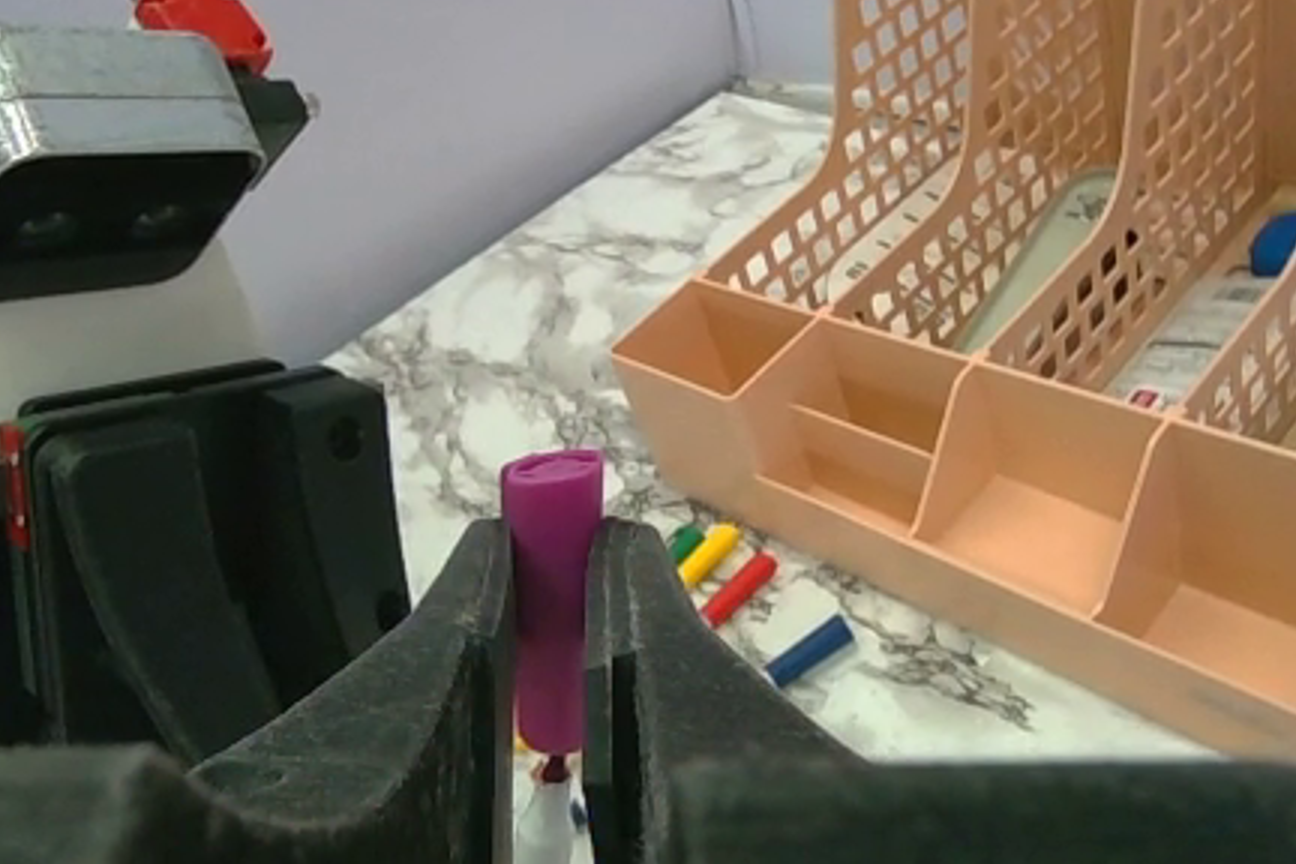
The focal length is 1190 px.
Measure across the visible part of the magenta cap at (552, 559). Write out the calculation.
True size ≈ 3.9 cm
Opposite edges: (552, 454), (552, 754)
Apparent size = 754 - 454 = 300 px
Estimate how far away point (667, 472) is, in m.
0.592
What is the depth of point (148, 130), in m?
0.168
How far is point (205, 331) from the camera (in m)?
0.212
